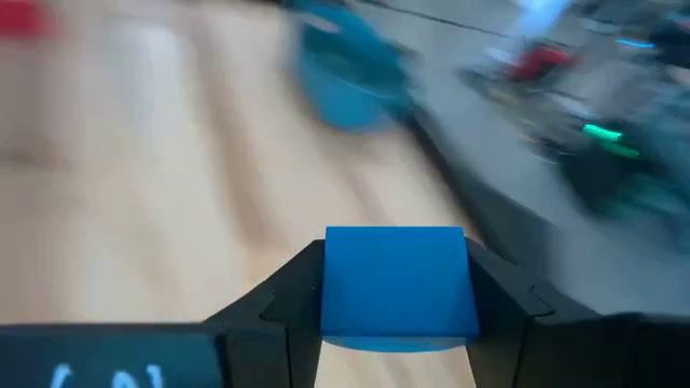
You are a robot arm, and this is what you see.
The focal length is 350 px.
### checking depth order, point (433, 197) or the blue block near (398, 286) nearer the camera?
The blue block near (398, 286).

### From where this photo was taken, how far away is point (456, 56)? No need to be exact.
311 centimeters.

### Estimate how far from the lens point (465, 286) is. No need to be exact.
8 centimeters.

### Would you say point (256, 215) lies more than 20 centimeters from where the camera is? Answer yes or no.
Yes.

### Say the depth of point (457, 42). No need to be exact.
330 centimeters.

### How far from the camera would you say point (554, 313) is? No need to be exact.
6 centimeters.

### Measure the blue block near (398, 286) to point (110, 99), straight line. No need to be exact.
30 centimeters.

